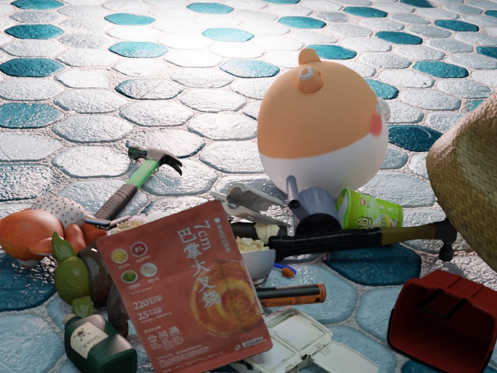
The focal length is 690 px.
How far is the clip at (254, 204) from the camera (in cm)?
123.3
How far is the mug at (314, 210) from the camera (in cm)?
121.8
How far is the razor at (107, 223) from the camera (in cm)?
117.8
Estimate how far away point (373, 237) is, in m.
1.165
